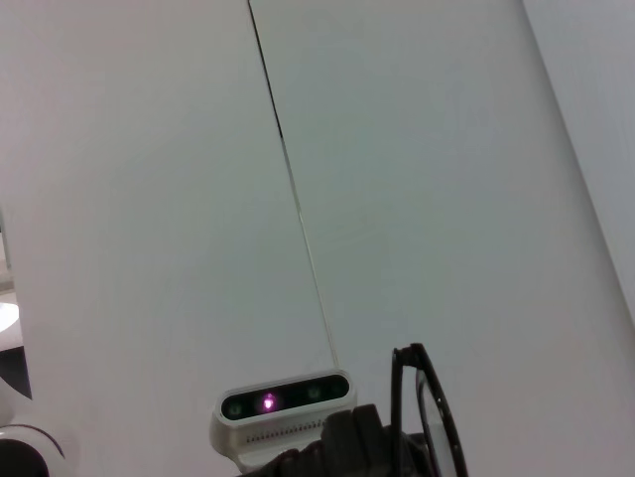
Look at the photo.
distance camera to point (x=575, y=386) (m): 0.787
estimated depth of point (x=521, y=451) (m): 0.776
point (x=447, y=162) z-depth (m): 0.835
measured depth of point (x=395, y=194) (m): 0.830
